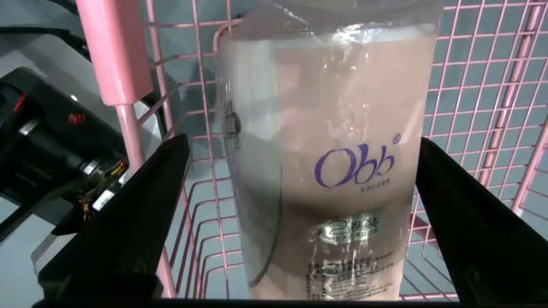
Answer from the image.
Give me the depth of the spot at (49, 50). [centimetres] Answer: 53.1 cm, roughly.
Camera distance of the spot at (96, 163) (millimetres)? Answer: I'd say 665 mm.
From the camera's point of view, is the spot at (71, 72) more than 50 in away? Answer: No
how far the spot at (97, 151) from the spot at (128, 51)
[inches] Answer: approx 25.1 in
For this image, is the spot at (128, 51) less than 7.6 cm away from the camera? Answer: No
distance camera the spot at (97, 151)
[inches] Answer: 25.4 in from the camera.
